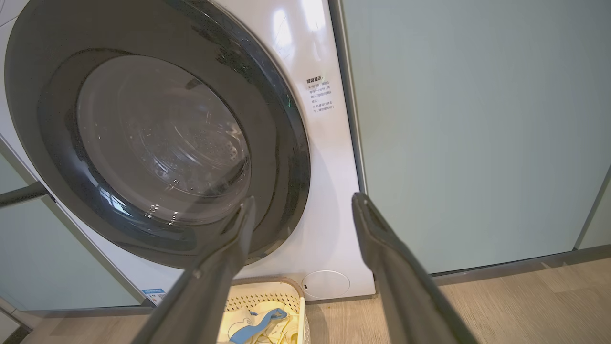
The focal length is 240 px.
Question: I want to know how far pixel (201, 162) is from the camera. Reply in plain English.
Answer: From the lens, pixel (201, 162) is about 16in away.

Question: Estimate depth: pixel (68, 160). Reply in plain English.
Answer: The estimated depth of pixel (68, 160) from the camera is 15in.

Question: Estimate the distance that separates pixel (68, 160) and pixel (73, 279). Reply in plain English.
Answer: Going straight from pixel (68, 160) to pixel (73, 279) covers 16in.

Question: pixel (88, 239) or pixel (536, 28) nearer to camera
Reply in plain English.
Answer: Of pixel (88, 239) and pixel (536, 28), the lower depth value goes to pixel (536, 28).

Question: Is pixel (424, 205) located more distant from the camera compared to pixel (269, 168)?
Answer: Yep

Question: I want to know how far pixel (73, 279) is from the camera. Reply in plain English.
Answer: Seen from the camera, pixel (73, 279) lies at a depth of 23in.

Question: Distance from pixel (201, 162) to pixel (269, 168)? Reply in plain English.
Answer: Measured in 3D, the distance from pixel (269, 168) to pixel (201, 162) is 6in.

